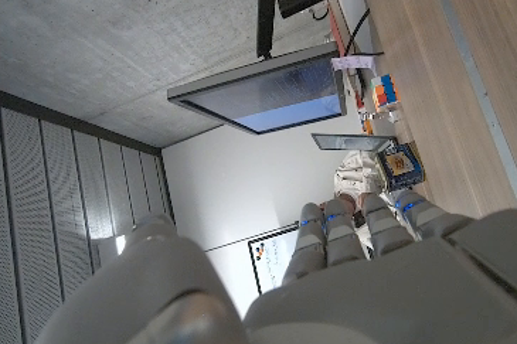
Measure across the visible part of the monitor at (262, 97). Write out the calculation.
True size ≈ 35.4 cm
Edges: (200, 113), (342, 77)
Size in the image = √((342 - 200)² + (113 - 77)²) = 146 px
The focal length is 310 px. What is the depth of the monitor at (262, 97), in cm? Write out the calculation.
Distance from the camera = focal length · true size / size in the image = 310 · 35.4 / 146 = 75.2 cm
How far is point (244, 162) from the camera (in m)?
2.466
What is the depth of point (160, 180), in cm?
251.4
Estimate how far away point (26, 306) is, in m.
1.317
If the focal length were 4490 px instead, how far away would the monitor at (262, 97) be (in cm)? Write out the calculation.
Distance from the camera = focal length · true size / size in the image = 4490 · 35.4 / 146 = 1088.7 cm
